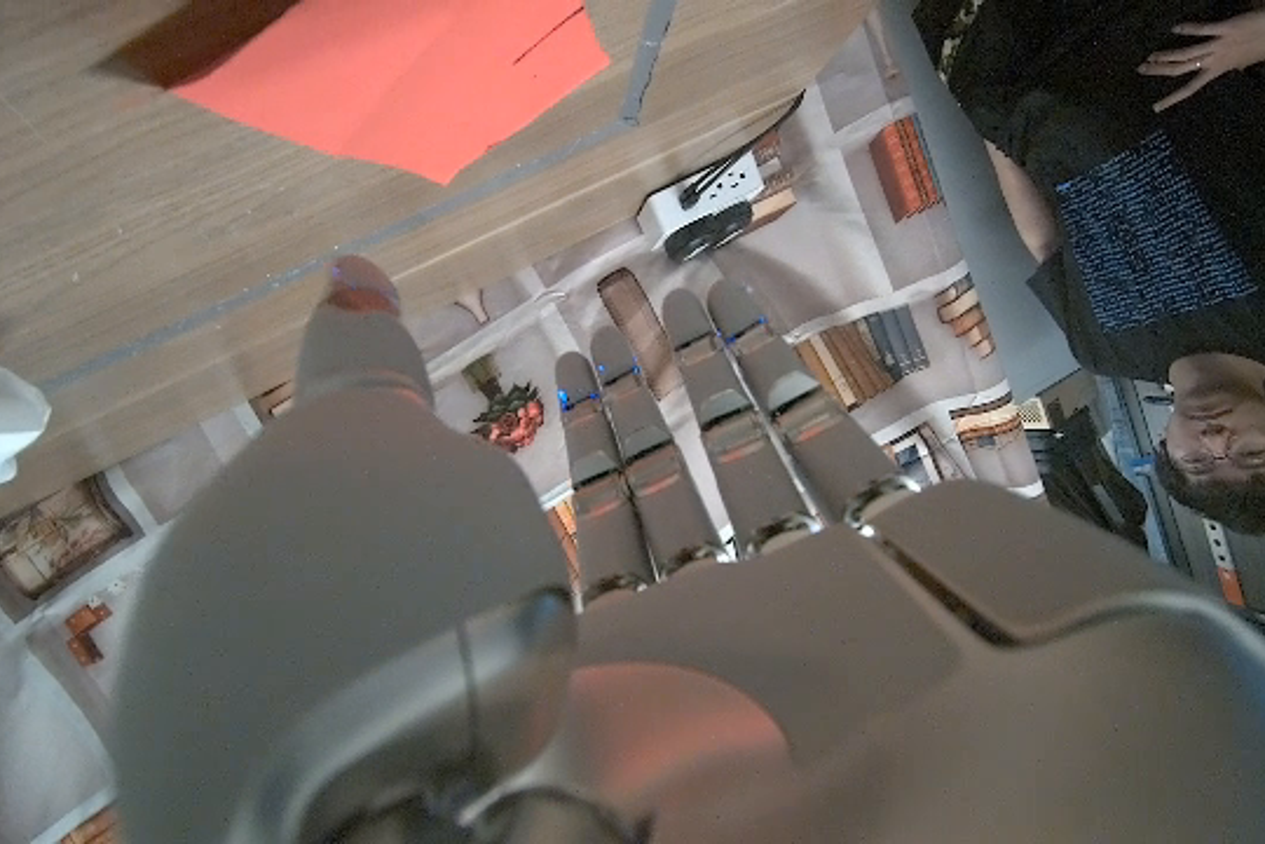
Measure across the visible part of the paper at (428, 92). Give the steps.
Physical span ≈ 18.1 cm
Opposite edges: (176, 92), (568, 92)
Apparent span = 568 - 176 = 392 px
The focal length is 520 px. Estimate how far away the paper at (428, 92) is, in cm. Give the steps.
Distance = focal length · physical span / apparent span = 520 · 18.1 / 392 = 24.0 cm
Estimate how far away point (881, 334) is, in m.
0.685
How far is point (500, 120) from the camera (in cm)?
29.6
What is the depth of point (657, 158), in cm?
48.6
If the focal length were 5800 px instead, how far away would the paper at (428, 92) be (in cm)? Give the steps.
Distance = focal length · physical span / apparent span = 5800 · 18.1 / 392 = 267.8 cm
